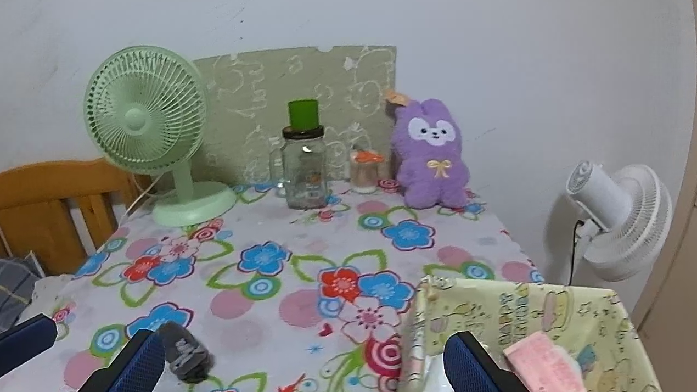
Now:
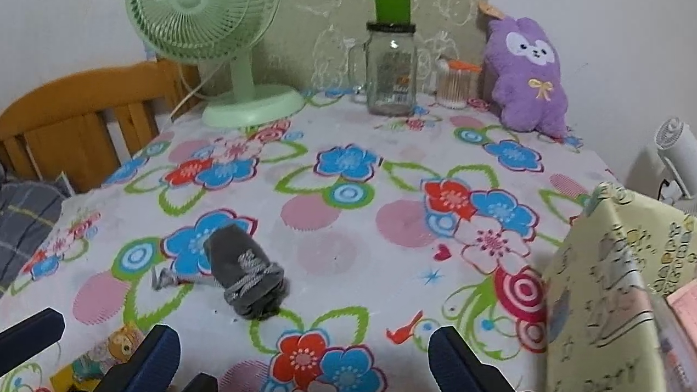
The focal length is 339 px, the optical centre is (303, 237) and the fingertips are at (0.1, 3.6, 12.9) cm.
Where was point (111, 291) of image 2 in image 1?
[90, 365]
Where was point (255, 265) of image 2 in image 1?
[186, 348]
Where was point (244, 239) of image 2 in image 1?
[179, 330]
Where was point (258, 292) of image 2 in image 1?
[190, 365]
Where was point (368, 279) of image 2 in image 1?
[269, 353]
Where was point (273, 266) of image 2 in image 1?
[200, 348]
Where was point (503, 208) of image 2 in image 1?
[385, 287]
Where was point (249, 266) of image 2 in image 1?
[183, 348]
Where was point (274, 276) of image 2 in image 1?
[200, 355]
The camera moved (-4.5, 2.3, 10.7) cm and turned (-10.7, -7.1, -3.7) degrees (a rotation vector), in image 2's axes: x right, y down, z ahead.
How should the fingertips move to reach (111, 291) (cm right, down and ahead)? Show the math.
In image 1: (90, 365)
Lens distortion: too large to triangulate
Depth by eye ≈ 24.7 cm
Right of the camera ≈ -16.0 cm
Down from the camera ≈ 4.4 cm
From the fingertips = (right, down, depth) - fingertips = (-16.0, 4.4, 24.7) - (0.1, 3.6, 12.9) = (-16.1, 0.8, 11.8) cm
Between the fingers? no
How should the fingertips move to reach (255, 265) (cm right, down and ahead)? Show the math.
In image 1: (186, 348)
Lens distortion: too large to triangulate
Depth by eye ≈ 19.7 cm
Right of the camera = (x - centre x) * depth / focal length = (255 - 303) * 19.7 / 339 = -2.8 cm
Down from the camera = (y - centre y) * depth / focal length = (265 - 237) * 19.7 / 339 = 1.6 cm
From the fingertips = (right, down, depth) - fingertips = (-2.8, 1.6, 19.7) - (0.1, 3.6, 12.9) = (-2.9, -2.0, 6.8) cm
Between the fingers? no
